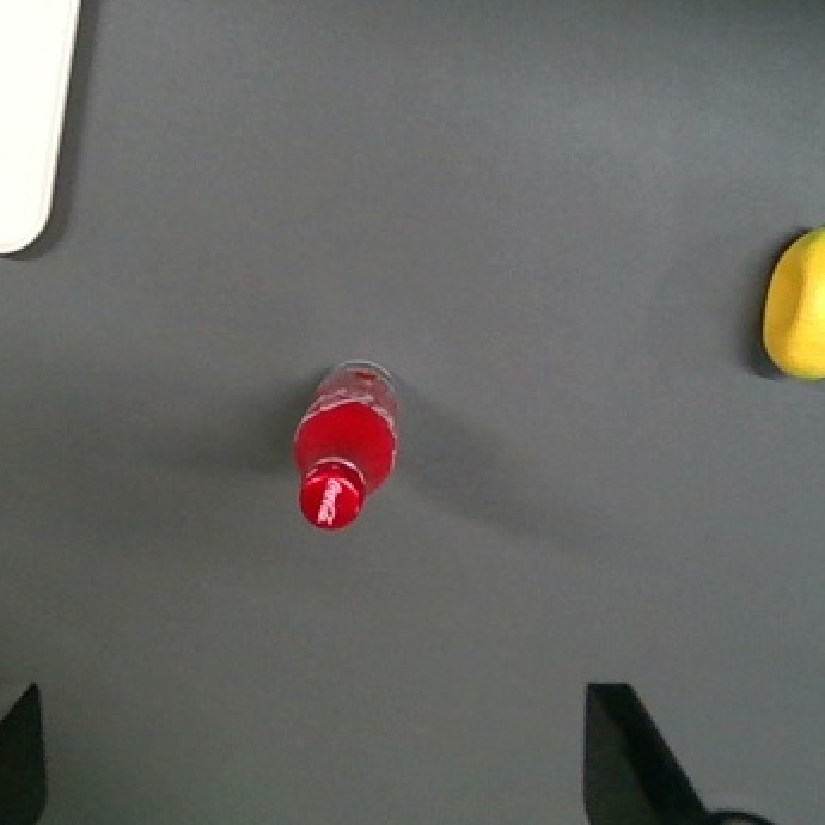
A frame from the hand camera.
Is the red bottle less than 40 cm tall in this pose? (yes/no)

yes

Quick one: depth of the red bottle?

43 cm

